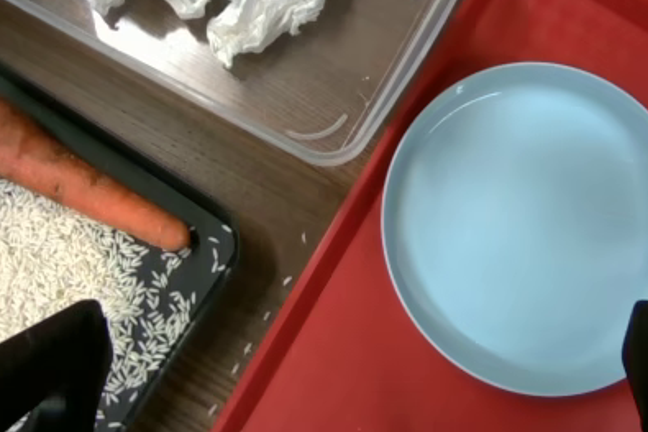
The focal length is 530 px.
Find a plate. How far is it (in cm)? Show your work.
Pixel: (543, 220)
Edges: (431, 341), (647, 112)
Apparent size = √((647 − 431)² + (341 − 112)²) = 315 px
Actual size ≈ 18.5 cm
Depth = focal length × actual size ÷ apparent size = 530 × 18.5 ÷ 315 = 31.1 cm
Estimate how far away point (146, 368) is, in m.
0.288
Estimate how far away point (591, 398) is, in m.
0.301
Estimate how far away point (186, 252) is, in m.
0.301
